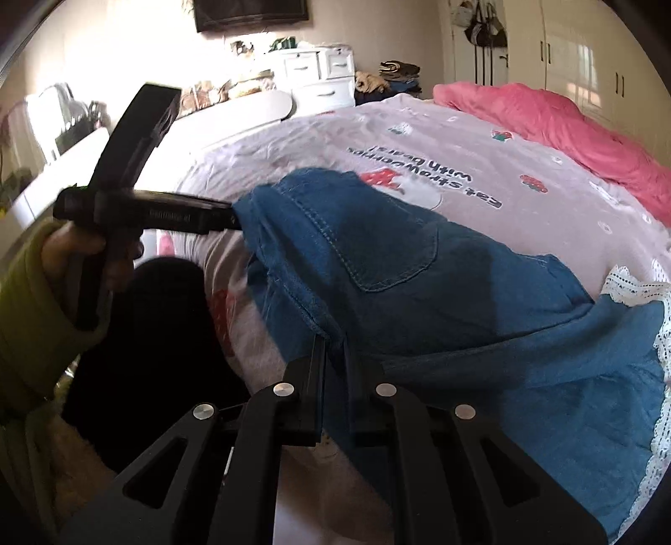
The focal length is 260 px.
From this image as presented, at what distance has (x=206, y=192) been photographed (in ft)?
1.197

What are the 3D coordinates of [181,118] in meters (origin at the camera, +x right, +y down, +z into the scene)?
(-0.695, -0.723, 0.862)

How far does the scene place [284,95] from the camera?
1.109m

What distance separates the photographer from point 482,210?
266 mm

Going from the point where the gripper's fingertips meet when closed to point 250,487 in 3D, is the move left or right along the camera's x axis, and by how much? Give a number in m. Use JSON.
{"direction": "left", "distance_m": 0.018}

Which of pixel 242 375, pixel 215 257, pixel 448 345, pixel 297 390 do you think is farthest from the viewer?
pixel 215 257

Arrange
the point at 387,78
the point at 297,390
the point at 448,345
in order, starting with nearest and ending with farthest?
the point at 297,390, the point at 448,345, the point at 387,78

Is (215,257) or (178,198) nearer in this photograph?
(178,198)

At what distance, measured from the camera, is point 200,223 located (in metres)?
0.148

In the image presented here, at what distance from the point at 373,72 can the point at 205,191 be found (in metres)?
2.228

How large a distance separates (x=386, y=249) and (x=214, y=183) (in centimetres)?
35.8

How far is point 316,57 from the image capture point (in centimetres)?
110.4

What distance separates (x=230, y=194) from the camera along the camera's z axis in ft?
1.116

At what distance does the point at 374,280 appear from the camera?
13.5 cm

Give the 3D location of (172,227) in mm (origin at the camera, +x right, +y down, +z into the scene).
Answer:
(-101, -31, 138)

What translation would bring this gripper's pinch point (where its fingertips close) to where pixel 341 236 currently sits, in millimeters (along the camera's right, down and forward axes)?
(3, -59, 20)

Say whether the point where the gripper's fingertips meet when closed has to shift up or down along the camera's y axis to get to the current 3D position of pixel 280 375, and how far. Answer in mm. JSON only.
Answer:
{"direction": "down", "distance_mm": 34}

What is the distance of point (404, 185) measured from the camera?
0.319 meters

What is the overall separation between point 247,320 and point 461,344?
16.6 centimetres

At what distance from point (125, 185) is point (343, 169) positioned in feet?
1.032

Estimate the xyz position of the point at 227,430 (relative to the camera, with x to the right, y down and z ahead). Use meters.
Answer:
(-0.031, 0.045, 0.060)

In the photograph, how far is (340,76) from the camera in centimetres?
126.1

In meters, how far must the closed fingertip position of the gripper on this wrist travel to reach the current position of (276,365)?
0.071

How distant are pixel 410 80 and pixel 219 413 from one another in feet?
8.393

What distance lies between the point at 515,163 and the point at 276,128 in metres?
0.560

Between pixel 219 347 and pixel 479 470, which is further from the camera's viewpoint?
pixel 219 347

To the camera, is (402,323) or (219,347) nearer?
(402,323)
